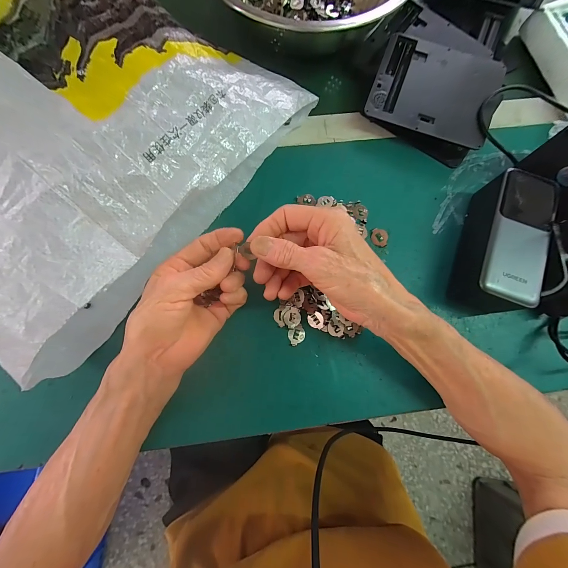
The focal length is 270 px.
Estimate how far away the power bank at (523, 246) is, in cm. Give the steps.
Endpoints: (534, 174), (506, 300)
True size ≈ 12.7 cm
Size in the image = √((534 - 506)² + (300 - 174)²) = 129 px
Depth = focal length × true size / size in the image = 270 × 12.7 / 129 = 26.6 cm
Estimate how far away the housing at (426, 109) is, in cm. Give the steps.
Endpoints: (366, 98), (484, 138)
True size ≈ 14.2 cm
Size in the image = √((484 - 366)² + (138 - 98)²) = 125 px
Depth = focal length × true size / size in the image = 270 × 14.2 / 125 = 30.7 cm
